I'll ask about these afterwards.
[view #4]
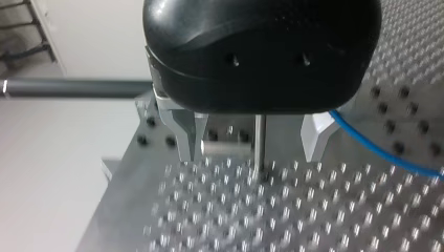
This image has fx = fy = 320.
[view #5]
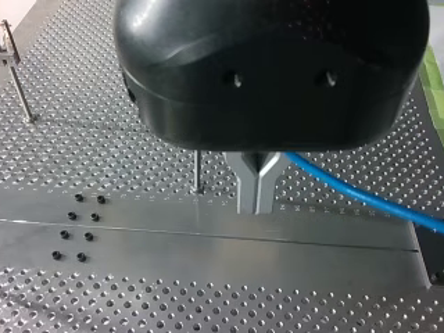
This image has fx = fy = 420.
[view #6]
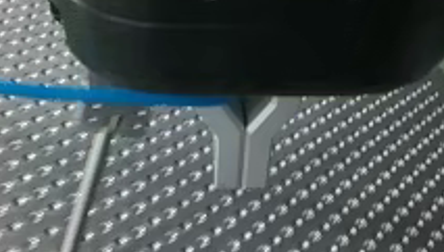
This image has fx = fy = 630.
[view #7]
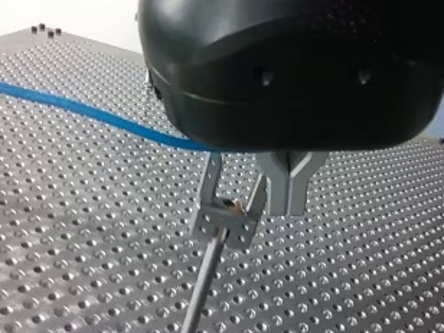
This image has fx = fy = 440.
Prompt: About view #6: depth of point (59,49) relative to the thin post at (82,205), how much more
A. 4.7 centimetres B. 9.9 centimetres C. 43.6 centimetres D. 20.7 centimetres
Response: D

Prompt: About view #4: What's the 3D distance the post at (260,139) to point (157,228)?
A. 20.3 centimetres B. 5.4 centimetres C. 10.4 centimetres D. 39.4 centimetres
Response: C

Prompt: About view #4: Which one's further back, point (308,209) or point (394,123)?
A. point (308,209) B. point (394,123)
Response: B

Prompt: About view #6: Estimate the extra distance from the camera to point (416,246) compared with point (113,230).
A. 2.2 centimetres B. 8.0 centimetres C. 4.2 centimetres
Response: B

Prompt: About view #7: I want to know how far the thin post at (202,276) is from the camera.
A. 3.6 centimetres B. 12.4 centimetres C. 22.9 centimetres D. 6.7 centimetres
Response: C

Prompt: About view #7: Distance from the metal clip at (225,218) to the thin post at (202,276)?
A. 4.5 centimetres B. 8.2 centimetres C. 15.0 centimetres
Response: A

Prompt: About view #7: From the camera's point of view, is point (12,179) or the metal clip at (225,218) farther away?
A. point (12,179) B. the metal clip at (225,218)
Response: A

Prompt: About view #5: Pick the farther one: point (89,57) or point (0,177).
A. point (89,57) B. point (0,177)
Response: A

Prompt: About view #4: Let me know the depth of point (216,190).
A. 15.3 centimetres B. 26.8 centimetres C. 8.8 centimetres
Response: B

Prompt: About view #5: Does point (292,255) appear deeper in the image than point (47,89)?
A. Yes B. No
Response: B

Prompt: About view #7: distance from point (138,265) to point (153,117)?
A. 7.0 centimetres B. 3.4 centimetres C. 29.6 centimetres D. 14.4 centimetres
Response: C

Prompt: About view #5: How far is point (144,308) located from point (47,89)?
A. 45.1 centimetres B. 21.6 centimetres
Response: A

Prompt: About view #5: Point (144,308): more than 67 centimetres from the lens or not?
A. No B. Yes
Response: A

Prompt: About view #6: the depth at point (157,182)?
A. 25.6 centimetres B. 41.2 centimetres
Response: B

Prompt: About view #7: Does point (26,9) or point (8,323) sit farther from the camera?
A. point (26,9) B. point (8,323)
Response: A

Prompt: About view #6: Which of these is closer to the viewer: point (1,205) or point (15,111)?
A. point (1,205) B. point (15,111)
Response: A

